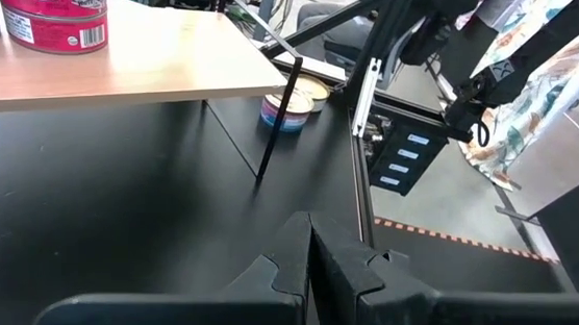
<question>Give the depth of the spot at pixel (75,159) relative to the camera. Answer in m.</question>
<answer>roughly 0.398 meters</answer>
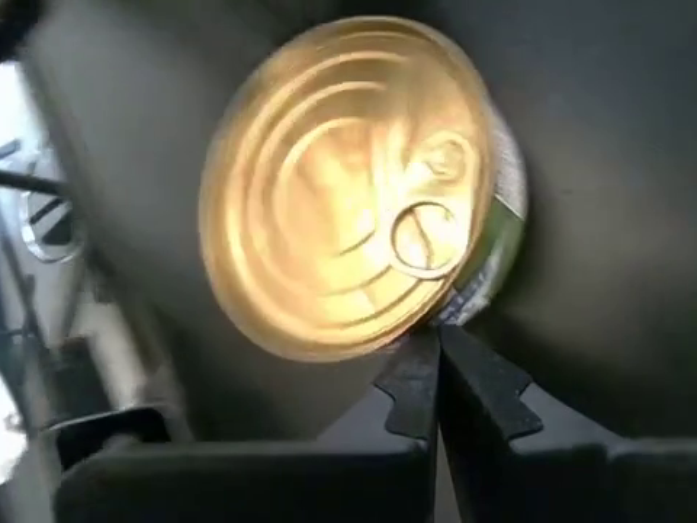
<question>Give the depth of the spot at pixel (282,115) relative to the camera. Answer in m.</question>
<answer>roughly 0.134 meters</answer>
